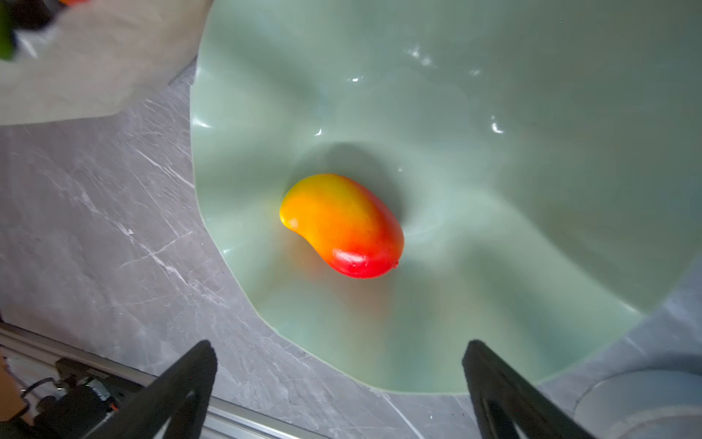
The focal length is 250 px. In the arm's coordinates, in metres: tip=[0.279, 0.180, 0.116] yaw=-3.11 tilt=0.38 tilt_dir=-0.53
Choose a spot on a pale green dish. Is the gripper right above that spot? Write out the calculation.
Pale green dish: pixel (513, 117)
Going straight down, the gripper lands at: (371, 277)
Gap right in the image ≈ 0.070 m
Gap up in the image ≈ 0.085 m
Image right, in the arm's axes = (cos(yaw), sin(yaw)) = (cos(-3.11), sin(-3.11)) = (-1.000, -0.032)
Image up, in the arm's axes = (-sin(yaw), cos(yaw)) = (0.032, -1.000)
Move = gap right · image right + gap up · image up = 0.070 · (-1.000, -0.032) + 0.085 · (0.032, -1.000) = (-0.067, -0.087) m
Target = tip + move = (0.279, 0.180) + (-0.067, -0.087) = (0.212, 0.093) m
Distance to move = √((-0.067)² + (-0.087)²) = 0.110 m
Lined up (within 0.02 m)? 0.110 ≥ 0.02, so no
